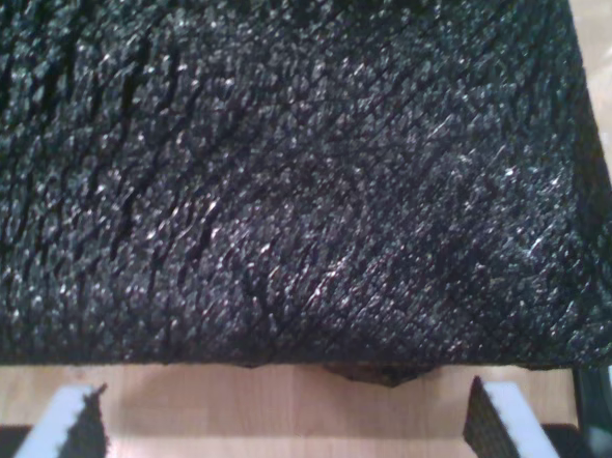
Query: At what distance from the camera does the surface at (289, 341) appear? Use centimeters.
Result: about 23.7 cm
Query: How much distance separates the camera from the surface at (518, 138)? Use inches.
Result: about 10.9 in
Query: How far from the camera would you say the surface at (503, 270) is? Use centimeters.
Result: about 25.5 cm
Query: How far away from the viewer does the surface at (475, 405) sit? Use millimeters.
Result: about 122 mm
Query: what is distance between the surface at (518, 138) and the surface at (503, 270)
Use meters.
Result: about 0.062 m
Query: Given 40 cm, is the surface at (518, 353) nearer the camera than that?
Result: yes
